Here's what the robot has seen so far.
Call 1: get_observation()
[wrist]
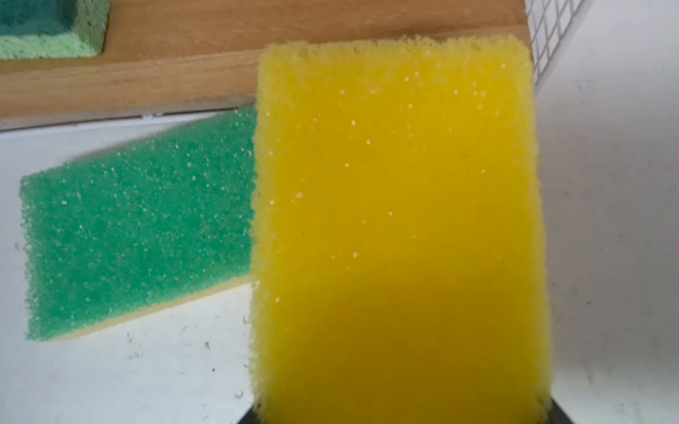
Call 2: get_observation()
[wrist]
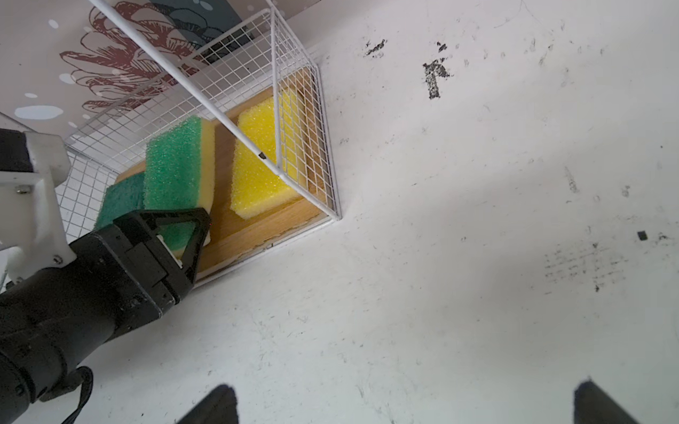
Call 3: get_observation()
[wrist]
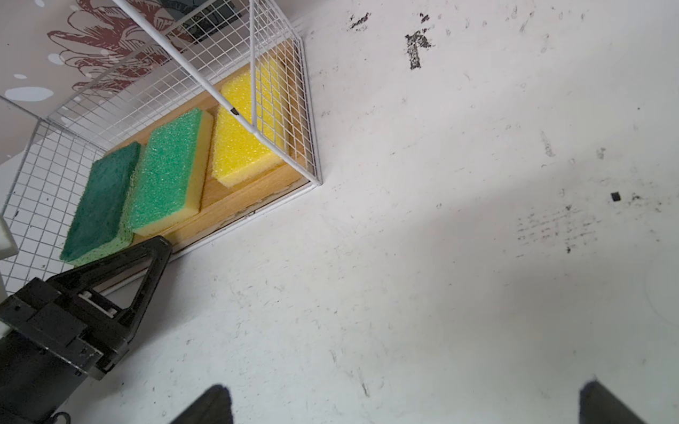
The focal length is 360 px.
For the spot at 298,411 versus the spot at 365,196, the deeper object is the spot at 365,196.
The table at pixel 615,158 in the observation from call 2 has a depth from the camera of 8 inches.
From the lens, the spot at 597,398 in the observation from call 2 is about 3 inches away.
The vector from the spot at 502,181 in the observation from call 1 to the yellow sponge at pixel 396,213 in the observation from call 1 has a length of 1 inch.
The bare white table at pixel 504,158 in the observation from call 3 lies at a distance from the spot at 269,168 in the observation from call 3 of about 8 inches.
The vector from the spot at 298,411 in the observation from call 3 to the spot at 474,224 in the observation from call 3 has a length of 6 inches.
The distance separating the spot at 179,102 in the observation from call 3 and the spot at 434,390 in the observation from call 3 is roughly 18 inches.
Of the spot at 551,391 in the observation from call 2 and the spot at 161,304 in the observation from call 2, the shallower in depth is the spot at 551,391 in the observation from call 2.
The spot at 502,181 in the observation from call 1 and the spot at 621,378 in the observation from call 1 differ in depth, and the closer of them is the spot at 502,181 in the observation from call 1.
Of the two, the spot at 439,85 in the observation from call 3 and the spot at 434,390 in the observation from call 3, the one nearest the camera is the spot at 434,390 in the observation from call 3.
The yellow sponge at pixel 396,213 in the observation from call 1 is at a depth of 3 inches.
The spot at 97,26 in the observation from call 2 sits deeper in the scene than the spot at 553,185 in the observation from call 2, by 13 inches.
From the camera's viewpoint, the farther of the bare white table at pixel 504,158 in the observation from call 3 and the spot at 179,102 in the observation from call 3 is the spot at 179,102 in the observation from call 3.
